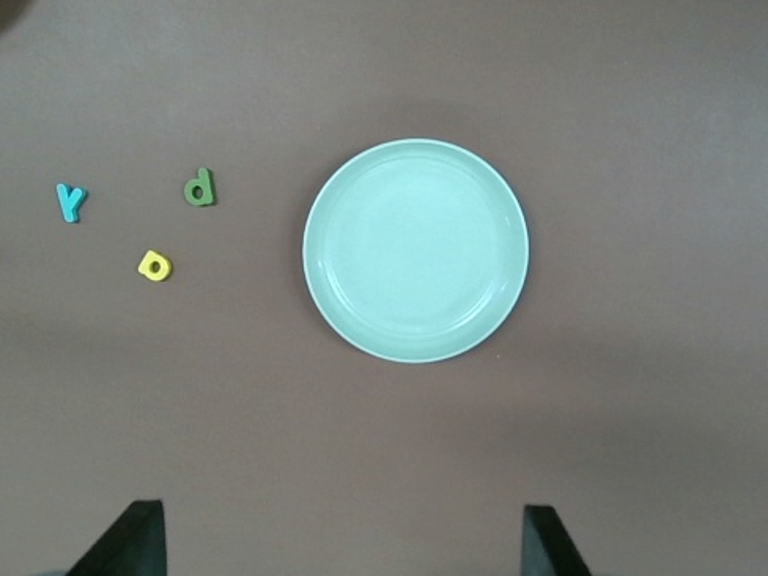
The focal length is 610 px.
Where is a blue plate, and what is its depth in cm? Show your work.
Position in the image: (414, 247)
Opposite edges: (337, 172), (495, 330)
Apparent size = sqrt((495 - 337)**2 + (330 - 172)**2) = 223 px
True size ~ 20.0 cm
Depth = focal length * true size / apparent size = 610 * 20.0 / 223 = 54.7 cm
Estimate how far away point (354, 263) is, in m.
0.559
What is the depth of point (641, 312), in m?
0.572
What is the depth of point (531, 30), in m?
0.523
